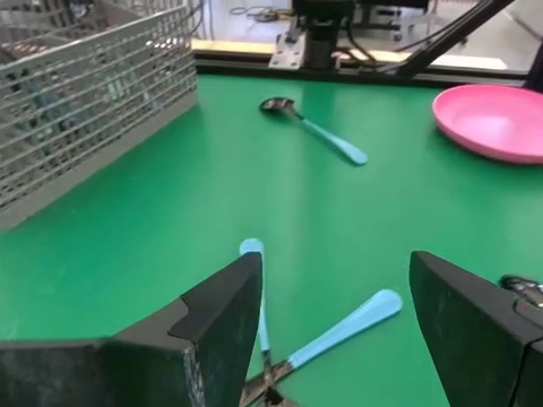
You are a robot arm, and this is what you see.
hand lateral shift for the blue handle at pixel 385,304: 4.8 cm right
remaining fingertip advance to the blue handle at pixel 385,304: 14.2 cm
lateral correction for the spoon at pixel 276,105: Left
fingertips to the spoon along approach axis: 42.9 cm
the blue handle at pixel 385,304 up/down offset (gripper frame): 11.1 cm down
